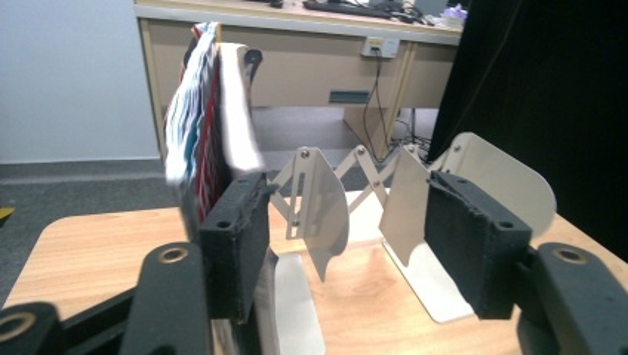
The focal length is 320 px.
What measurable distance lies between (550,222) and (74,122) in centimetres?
165.3

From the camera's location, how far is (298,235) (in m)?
0.412

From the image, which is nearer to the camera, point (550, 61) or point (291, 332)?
point (291, 332)

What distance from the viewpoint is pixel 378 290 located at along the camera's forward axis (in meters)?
0.391

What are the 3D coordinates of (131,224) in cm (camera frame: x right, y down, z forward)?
(-24.5, 6.2, 42.7)

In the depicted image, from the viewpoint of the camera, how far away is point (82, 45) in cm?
120.0

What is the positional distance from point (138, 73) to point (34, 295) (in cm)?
119.9

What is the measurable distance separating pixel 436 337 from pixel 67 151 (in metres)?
1.662

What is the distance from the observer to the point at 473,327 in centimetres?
36.5

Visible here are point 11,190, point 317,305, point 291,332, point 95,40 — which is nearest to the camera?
point 291,332

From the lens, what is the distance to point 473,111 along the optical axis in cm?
146.3

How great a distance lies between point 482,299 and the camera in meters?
0.073

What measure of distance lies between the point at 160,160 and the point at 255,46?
709 millimetres

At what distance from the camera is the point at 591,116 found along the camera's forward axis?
45.92 inches

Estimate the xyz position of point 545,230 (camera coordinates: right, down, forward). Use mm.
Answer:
(234, 53, 322)

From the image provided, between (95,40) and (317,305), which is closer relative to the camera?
(317,305)

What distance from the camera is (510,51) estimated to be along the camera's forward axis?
1.317 meters
